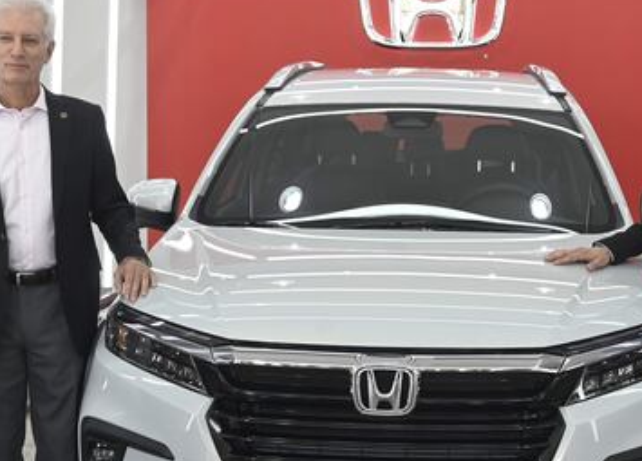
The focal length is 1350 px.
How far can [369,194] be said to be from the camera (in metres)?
4.00

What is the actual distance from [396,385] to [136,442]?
60 centimetres

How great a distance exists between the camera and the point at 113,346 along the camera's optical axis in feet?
10.5

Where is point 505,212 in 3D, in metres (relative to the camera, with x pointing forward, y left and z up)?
(3.92, -0.53, 0.05)

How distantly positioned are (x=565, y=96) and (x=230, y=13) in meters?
4.76

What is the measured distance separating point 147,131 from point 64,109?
5695 mm

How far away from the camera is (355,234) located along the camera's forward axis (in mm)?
3732

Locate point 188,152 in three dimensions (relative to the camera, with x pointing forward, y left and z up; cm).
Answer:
(901, 88, 52)

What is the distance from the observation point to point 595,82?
8760 mm

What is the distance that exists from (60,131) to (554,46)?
233 inches

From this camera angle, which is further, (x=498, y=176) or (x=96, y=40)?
(x=96, y=40)

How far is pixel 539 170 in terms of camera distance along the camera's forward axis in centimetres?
410

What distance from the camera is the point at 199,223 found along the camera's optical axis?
3974 millimetres

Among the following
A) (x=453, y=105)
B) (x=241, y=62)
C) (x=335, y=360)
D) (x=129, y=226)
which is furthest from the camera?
(x=241, y=62)

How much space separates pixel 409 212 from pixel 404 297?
2.62 feet

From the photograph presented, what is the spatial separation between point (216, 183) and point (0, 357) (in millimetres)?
1057

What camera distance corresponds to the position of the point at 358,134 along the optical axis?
4.23 meters

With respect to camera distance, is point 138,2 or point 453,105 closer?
point 453,105

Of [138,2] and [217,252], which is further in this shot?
[138,2]

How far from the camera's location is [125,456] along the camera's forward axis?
3.03 m

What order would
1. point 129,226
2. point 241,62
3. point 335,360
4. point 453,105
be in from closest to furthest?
point 335,360 → point 129,226 → point 453,105 → point 241,62

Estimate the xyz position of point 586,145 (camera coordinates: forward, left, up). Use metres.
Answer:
(4.18, -0.82, 0.26)

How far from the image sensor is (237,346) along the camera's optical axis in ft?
9.75
